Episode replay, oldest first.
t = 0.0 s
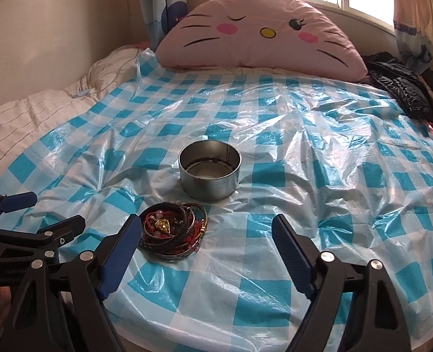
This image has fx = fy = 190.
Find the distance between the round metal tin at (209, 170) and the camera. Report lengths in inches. 13.6
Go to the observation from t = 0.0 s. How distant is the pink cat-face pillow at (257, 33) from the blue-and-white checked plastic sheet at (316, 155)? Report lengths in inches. 28.5
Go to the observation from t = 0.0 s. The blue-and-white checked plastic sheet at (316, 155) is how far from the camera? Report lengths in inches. 12.4
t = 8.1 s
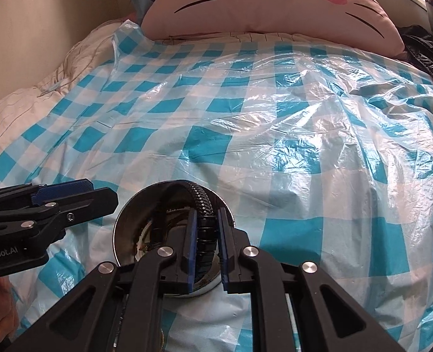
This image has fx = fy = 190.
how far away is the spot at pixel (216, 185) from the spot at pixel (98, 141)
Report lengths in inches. 8.6
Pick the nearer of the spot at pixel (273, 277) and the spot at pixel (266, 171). spot at pixel (273, 277)
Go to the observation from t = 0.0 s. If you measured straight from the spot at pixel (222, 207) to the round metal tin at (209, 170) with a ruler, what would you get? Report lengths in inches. 3.4
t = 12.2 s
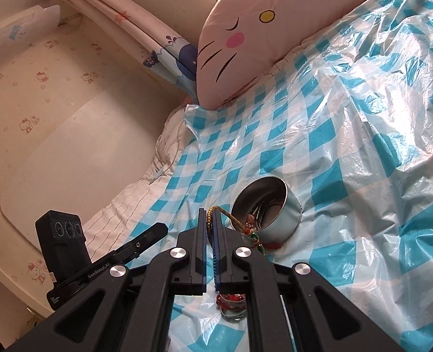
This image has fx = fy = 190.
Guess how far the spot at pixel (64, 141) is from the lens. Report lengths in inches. 29.7
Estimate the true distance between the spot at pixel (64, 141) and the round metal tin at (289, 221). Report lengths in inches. 40.9
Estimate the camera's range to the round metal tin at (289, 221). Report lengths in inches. 9.2
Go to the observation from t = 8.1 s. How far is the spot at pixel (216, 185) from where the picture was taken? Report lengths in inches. 8.2
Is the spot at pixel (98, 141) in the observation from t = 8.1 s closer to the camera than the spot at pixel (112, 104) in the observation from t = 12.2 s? yes
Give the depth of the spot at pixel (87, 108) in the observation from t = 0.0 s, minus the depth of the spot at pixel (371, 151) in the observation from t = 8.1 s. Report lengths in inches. 12.0
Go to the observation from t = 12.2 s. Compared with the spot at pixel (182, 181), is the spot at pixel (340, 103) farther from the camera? no
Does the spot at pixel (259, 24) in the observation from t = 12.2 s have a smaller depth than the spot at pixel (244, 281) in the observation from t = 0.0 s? no
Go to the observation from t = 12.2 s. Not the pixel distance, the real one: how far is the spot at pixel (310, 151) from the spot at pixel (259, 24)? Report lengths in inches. 26.6
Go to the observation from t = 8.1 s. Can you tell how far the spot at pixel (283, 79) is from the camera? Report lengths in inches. 13.6
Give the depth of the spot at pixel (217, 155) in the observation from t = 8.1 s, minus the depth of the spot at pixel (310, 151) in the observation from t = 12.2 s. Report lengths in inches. -2.4
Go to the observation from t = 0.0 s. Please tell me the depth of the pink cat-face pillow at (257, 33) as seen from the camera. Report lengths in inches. 27.4
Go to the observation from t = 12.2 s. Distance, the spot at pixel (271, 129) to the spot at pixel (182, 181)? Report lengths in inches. 14.0
